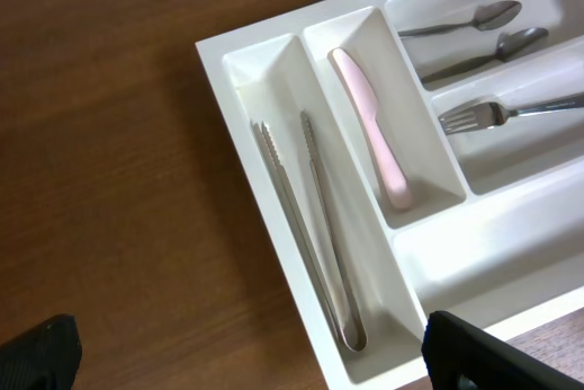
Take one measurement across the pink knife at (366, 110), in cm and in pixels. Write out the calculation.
Actual size ≈ 17.4 cm
Edges: (341, 49), (407, 208)
Apparent size = √((407 - 341)² + (208 - 49)²) = 172 px
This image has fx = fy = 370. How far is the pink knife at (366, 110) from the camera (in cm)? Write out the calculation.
Depth = focal length · actual size / apparent size = 370 · 17.4 / 172 = 37.4 cm
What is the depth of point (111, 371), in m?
0.331
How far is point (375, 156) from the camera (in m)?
0.363
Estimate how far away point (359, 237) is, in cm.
34.0
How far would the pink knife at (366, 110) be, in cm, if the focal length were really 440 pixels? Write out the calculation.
Depth = focal length · actual size / apparent size = 440 · 17.4 / 172 = 44.5 cm
